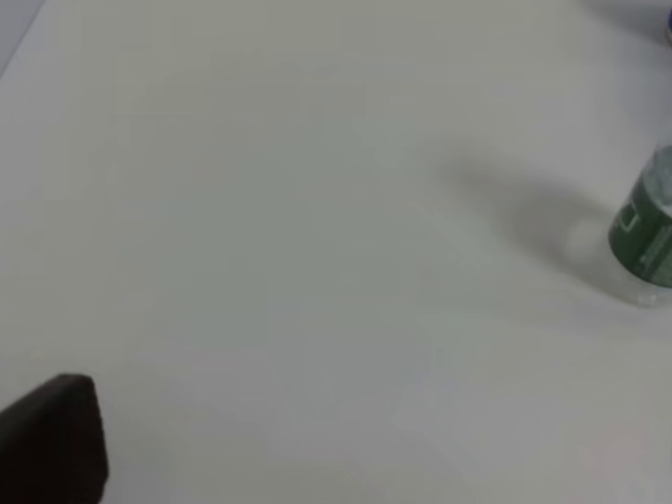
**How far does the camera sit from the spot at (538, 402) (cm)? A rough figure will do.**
33 cm.

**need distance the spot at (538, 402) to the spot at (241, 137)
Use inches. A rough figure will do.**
9 in.

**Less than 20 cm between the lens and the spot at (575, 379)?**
No.

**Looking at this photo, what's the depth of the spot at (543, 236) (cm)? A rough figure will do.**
39 cm.

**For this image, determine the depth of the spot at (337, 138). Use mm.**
439 mm.

